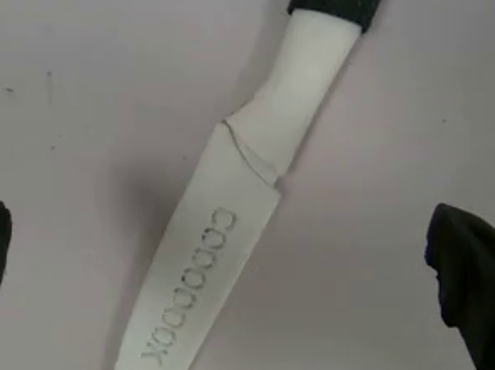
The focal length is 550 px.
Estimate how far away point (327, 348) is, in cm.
17.2
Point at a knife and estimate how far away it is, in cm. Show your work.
Pixel: (221, 251)
Opposite edges: (199, 160), (279, 200)
Size in pixels = √((279 - 199)² + (200 - 160)²) = 89 px
True size ≈ 2.5 cm
Depth = focal length × true size / size in pixels = 550 × 2.5 / 89 = 15.4 cm
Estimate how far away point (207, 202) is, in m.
0.15
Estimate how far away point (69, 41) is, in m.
0.15
